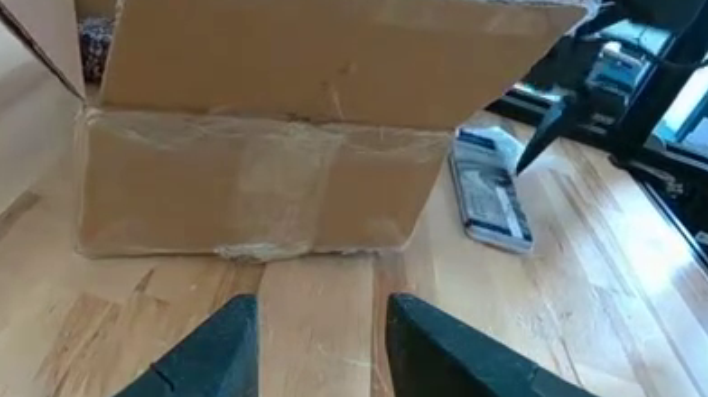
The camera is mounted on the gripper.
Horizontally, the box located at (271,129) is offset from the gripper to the left.
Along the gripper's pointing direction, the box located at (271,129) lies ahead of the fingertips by 20.0 cm.
